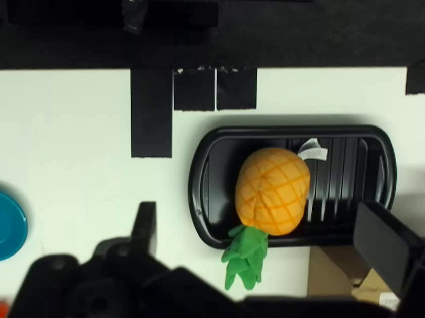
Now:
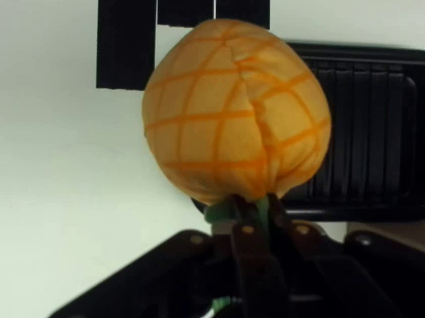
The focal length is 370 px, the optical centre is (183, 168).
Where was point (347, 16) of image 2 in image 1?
[316, 95]
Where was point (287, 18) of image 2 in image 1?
[270, 100]
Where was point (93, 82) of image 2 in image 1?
[129, 154]
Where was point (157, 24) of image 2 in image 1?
[173, 111]
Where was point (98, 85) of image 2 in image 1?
[132, 155]
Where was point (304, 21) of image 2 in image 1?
[282, 101]
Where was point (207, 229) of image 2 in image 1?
[211, 249]
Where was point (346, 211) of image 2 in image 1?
[308, 240]
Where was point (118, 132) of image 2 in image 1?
[148, 187]
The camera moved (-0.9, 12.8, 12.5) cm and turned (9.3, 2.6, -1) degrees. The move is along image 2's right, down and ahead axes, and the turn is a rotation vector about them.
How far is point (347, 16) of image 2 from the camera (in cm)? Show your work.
Match in image 1: (316, 95)
Lens distortion: small
With the camera's turn undone = (316, 95) rotated by (-9.3, -2.6, 1) degrees = (296, 159)
Shift in y = 159 - 16 = 143 px
Pixels from centre = 159 - 168 = -9 px
Depth = (focal length · move down - pixels from centre · move ahead) / shift = (370 · 12.8 - (-9) · 12.5) / 143 = (4736 - (-112.5)) / 143 = 4848.5 / 143 = 33.9 cm
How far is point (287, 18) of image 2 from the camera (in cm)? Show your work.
Match in image 1: (270, 100)
Lens distortion: small
With the camera's turn undone = (270, 100) rotated by (-9.3, -2.6, 1) degrees = (252, 163)
Shift in y = 163 - 18 = 145 px
Pixels from centre = 163 - 168 = -5 px
Depth = (focal length · move down - pixels from centre · move ahead) / shift = (370 · 12.8 - (-5) · 12.5) / 145 = (4736 - (-62.5)) / 145 = 4798.5 / 145 = 33.1 cm
